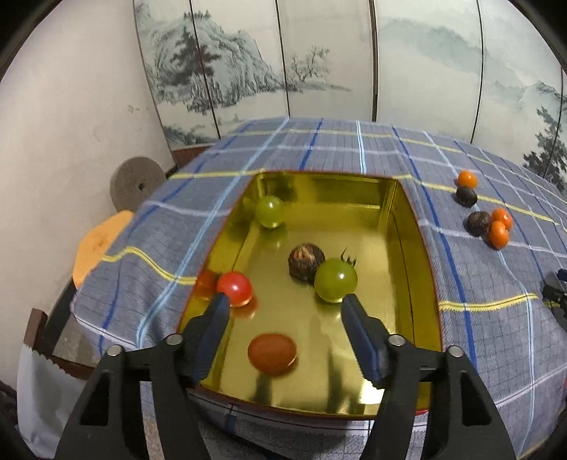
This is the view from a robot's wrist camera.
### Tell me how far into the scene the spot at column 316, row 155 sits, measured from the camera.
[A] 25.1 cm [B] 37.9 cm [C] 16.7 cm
B

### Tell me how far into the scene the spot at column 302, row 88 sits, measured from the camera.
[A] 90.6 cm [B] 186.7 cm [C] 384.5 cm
A

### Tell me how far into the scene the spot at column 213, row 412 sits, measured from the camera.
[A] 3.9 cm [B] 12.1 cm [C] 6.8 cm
B

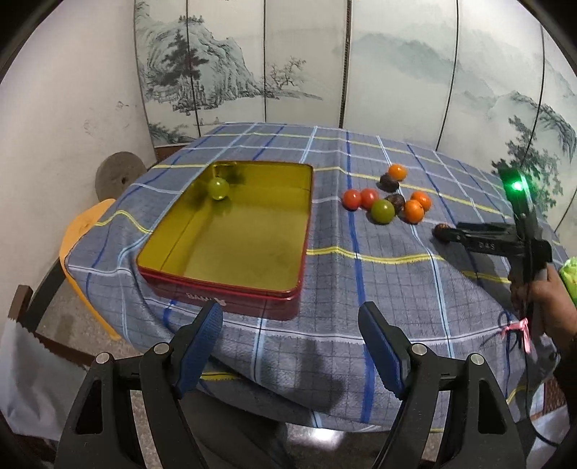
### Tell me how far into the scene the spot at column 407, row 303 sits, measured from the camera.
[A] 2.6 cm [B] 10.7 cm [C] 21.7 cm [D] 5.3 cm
C

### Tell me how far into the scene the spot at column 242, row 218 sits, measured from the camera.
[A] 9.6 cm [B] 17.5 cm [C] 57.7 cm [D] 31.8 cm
D

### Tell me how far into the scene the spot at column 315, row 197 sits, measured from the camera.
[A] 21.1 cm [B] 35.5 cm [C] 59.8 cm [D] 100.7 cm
B

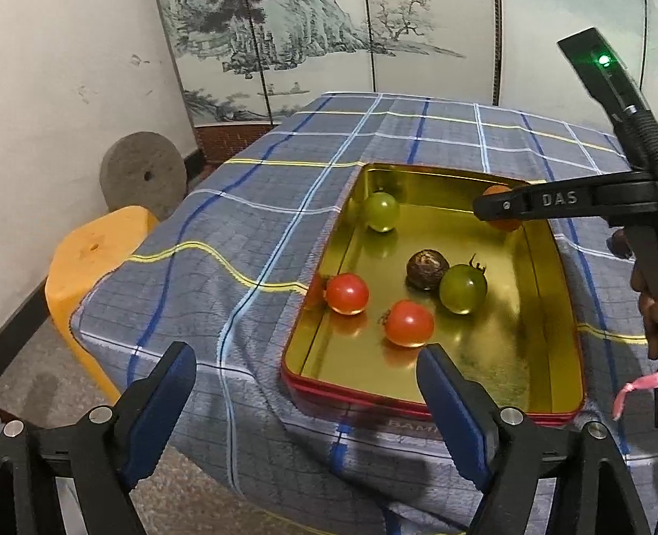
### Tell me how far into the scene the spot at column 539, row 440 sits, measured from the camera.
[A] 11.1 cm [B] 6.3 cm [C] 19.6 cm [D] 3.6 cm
B

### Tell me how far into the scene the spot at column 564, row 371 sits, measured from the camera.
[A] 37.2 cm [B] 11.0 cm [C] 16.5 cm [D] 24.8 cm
C

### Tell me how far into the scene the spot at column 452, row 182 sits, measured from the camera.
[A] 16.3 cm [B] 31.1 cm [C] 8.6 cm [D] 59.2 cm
B

